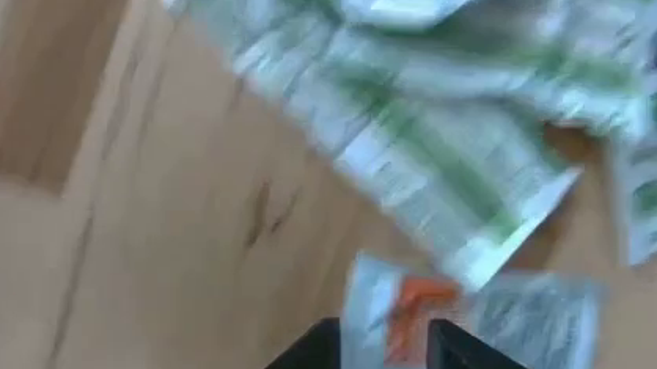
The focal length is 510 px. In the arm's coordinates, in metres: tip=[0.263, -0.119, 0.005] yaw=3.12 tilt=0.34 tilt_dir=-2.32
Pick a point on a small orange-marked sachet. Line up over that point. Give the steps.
Small orange-marked sachet: pixel (415, 321)
Where the gripper would land: (375, 340)
Gap right in the picture ≈ 0.010 m
Gap up in the picture ≈ 0.004 m
Picture right, in the arm's axes = (cos(yaw), sin(yaw)) = (cos(3.12), sin(3.12)) = (-1.000, 0.022)
Picture up, in the arm's axes = (-sin(yaw), cos(yaw)) = (-0.022, -1.000)
Move = gap right * picture right + gap up * picture up = 0.010 * (-1.000, 0.022) + 0.004 * (-0.022, -1.000) = (-0.010, -0.004) m
Target = tip + move = (0.263, -0.119) + (-0.010, -0.004) = (0.253, -0.123) m
Length of the move = sqrt((-0.010)^2 + (-0.004)^2) = 0.011 m
Lined up to begin with (within 0.02 m)? 0.011 < 0.02, so yes
